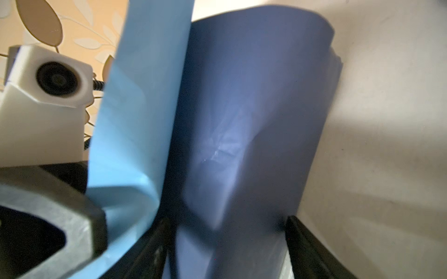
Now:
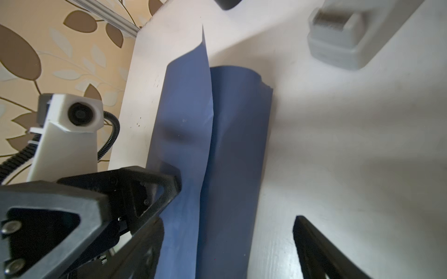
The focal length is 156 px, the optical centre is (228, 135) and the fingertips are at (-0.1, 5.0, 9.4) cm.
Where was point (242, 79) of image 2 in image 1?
[298, 31]
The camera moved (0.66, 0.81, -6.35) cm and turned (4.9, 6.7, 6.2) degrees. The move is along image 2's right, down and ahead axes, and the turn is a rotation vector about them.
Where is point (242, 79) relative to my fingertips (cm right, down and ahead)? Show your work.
Match in image 1: (298, 31)
Lens distortion: small
Corrected for the turn = (298, 31) rotated by (-4.9, -6.7, -6.2) degrees = (264, 47)
Disparity in y = 47 - 79 = -32 px
Pixels from centre = 47 - 135 = -88 px
Depth = (focal length * move down - pixels from centre * move ahead) / disparity = (156 * 0.81 - (-88) * (-6.35)) / (-32) = (126.36 - 558.8) / (-32) = -432.44 / (-32) = 13.5 cm
Right of the camera ~ 1.2 cm
Down from the camera ~ -4.6 cm
Offset = (right, down, depth) - fingertips = (1.2, -4.6, 13.5) - (-0.1, 5.0, 9.4) = (1.3, -9.6, 4.1) cm
If I closed now, would that point be between the fingertips? no
